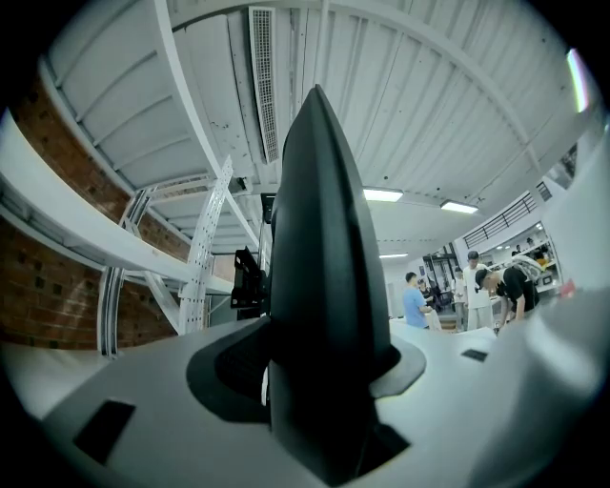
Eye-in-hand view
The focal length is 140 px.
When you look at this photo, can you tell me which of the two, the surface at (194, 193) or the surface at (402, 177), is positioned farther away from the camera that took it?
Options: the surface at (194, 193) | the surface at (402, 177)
the surface at (402, 177)

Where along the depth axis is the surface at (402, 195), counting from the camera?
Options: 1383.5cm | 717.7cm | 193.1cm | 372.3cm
193.1cm

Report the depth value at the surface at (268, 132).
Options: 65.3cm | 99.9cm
99.9cm

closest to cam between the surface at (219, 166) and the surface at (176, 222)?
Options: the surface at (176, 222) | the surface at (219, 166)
the surface at (219, 166)

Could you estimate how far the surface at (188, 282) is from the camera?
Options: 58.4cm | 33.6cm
33.6cm

